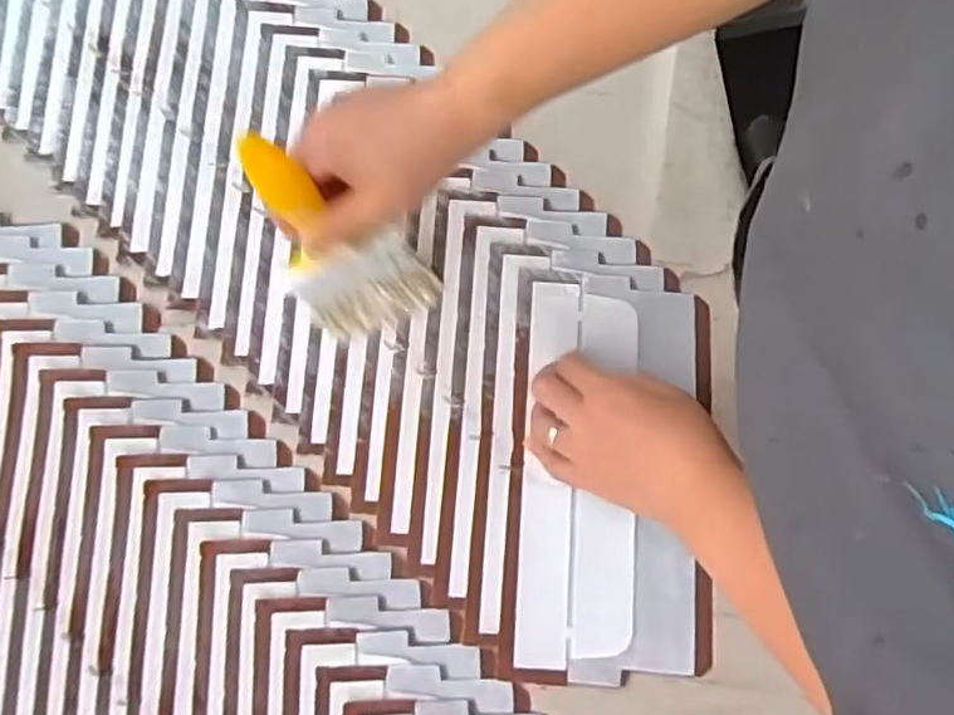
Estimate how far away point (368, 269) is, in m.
0.403
